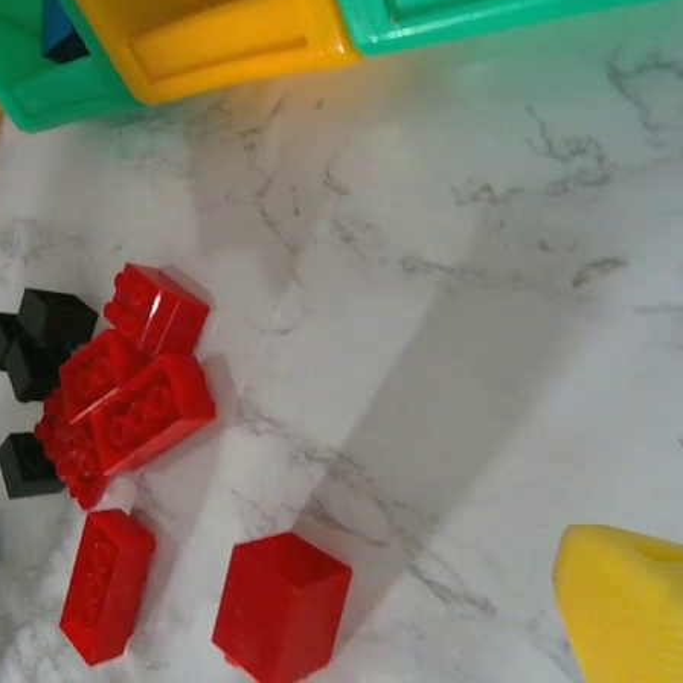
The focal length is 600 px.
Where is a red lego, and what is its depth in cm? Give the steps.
Position in the image: (282, 604)
Endpoints: (223, 593), (339, 624)
Size in the image = sqrt((339 - 223)^2 + (624 - 593)^2) = 120 px
Real size: about 4.3 cm
Depth = focal length * real size / size in the image = 600 * 4.3 / 120 = 21.5 cm
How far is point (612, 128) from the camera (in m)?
0.17
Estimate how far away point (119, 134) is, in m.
0.34
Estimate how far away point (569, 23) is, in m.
0.18
